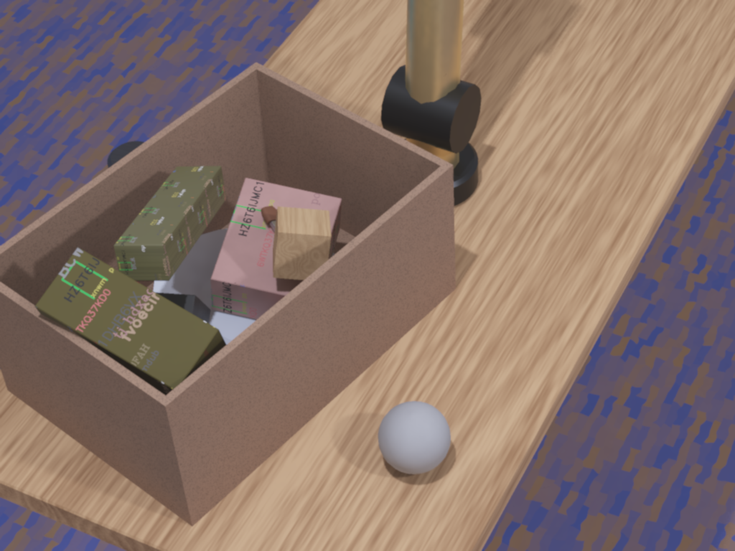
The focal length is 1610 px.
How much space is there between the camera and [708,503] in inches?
102.41

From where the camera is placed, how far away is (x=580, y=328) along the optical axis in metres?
1.61

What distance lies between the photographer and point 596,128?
1817 mm

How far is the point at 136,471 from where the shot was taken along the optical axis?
1.48m

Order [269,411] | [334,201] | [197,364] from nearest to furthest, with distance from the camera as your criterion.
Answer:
[197,364] < [269,411] < [334,201]

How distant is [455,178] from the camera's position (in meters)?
1.72

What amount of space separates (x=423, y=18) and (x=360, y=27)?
383 mm

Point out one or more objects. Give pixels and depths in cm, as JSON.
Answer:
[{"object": "ball", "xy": [414, 437], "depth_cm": 144.5}, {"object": "box", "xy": [129, 322], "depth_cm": 139.4}]

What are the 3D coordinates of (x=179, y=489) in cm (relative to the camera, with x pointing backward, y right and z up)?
(-143.0, -16.6, -19.0)

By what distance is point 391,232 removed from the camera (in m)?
1.50

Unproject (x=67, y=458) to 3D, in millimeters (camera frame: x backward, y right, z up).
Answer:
(-1525, -284, -173)

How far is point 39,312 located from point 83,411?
0.11 meters

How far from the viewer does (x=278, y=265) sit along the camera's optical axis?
1.52m

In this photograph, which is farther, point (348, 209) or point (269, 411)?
point (348, 209)

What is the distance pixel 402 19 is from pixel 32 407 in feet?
2.32

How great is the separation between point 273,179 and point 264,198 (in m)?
0.14

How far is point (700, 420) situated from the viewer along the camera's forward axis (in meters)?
2.72

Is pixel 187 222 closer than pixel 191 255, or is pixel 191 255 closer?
pixel 187 222
